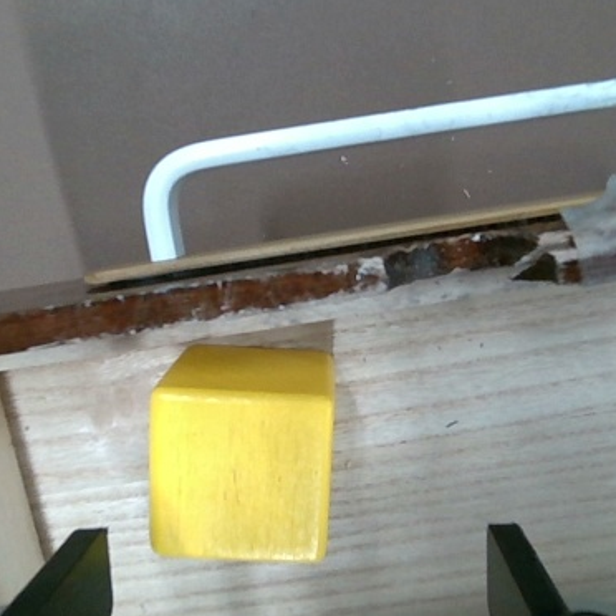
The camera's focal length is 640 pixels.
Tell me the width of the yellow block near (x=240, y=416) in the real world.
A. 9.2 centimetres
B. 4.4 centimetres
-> B.
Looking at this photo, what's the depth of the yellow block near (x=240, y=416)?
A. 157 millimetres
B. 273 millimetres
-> A.
